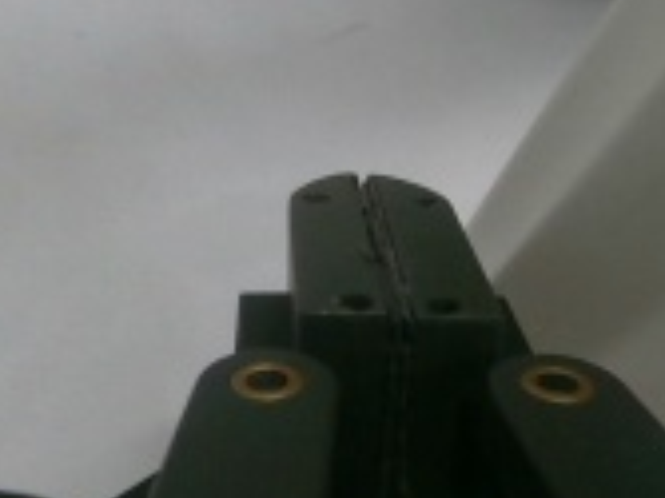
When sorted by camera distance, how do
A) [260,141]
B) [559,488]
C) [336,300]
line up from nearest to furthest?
1. [559,488]
2. [336,300]
3. [260,141]

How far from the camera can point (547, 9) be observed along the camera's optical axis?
0.181 meters

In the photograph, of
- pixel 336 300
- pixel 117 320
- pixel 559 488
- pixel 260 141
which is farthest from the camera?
pixel 260 141

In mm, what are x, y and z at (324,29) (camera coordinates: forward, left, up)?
(166, 2, 42)

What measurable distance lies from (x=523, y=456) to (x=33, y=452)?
0.071 m

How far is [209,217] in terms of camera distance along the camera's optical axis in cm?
13.8

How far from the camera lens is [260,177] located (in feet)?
0.472

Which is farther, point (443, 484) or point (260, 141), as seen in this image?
point (260, 141)

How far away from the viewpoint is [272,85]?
155mm

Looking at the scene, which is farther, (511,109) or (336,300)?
(511,109)

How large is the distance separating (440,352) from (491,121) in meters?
0.088

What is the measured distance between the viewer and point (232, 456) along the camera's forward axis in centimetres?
6.5

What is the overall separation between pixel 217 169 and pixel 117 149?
0.017m

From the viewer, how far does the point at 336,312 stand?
0.081 m

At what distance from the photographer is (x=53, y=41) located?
15.1 cm

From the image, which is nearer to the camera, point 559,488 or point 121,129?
point 559,488

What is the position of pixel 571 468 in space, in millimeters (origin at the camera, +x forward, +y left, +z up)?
(65, -18, -16)

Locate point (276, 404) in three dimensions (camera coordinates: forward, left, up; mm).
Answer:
(71, 5, -13)

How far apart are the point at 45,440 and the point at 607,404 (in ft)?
0.245

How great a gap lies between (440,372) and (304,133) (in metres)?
0.078

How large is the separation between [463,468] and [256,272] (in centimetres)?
6.0

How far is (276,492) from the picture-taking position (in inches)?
2.42

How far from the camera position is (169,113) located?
14.7 centimetres
